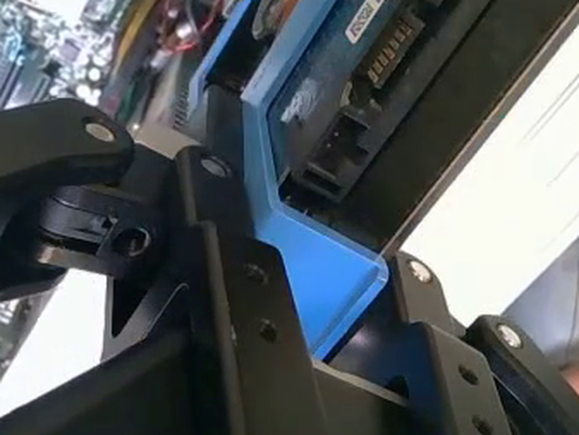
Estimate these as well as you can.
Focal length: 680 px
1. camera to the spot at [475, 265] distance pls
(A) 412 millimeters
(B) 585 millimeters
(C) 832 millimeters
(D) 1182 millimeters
B
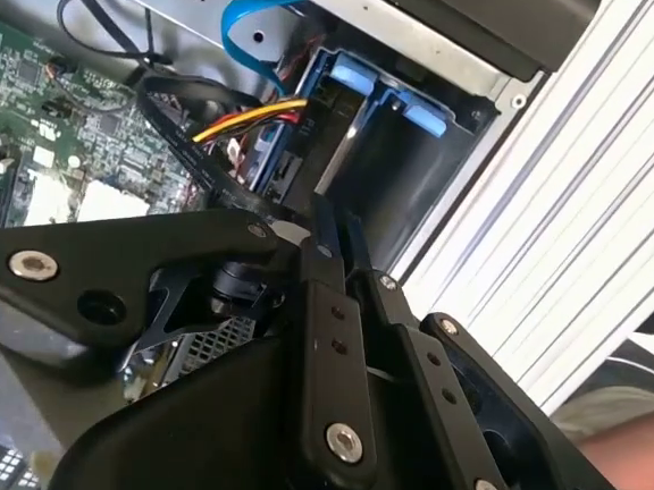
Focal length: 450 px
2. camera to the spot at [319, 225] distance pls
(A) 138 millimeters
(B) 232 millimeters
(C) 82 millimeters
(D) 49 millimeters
A
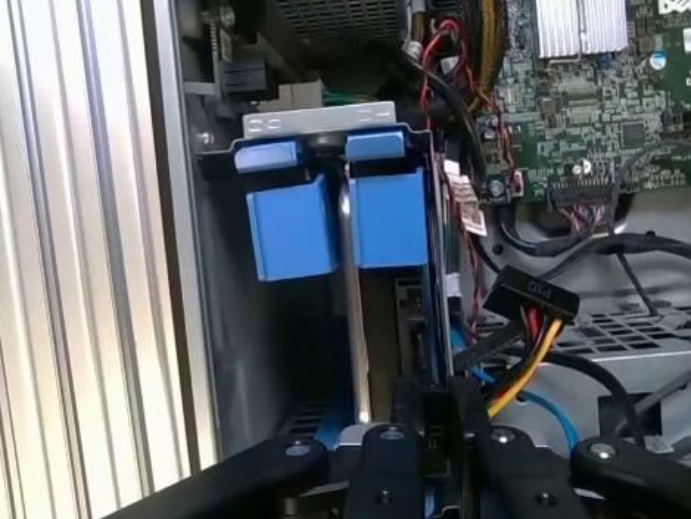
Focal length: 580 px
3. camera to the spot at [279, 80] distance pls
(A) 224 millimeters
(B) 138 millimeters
A
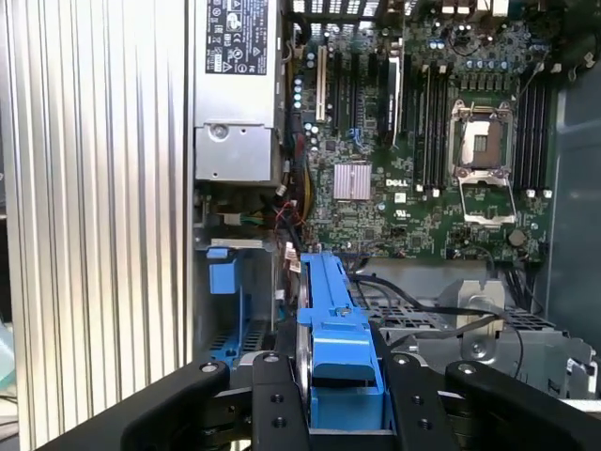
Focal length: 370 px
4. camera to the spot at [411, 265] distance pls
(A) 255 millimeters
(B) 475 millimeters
B
